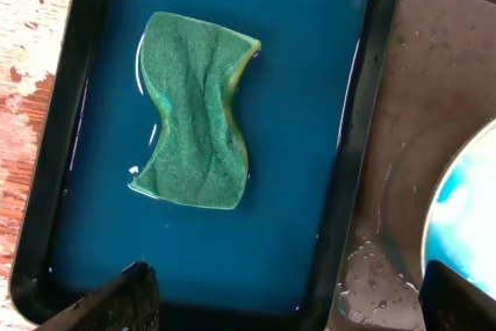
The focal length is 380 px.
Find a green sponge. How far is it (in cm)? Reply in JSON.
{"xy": [194, 54], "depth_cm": 22.7}
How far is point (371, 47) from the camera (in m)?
0.263
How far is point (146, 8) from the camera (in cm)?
24.7
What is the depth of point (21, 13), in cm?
23.5
